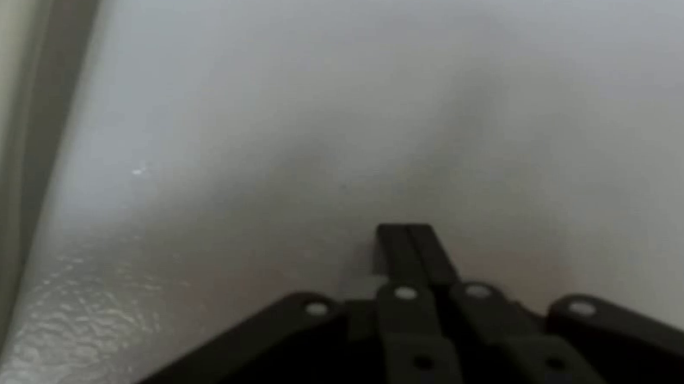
- viewer distance to the bottom refrigerator door near 266,4 (millimetres): 173
- depth of pixel 50,203 (millimetres): 157
- Euclidean the bottom refrigerator door near 266,4–pixel 502,11 (millimetres): 67
- farthest of pixel 358,322 and pixel 168,252: pixel 168,252
- far object pixel 502,11 vs pixel 29,239: pixel 502,11
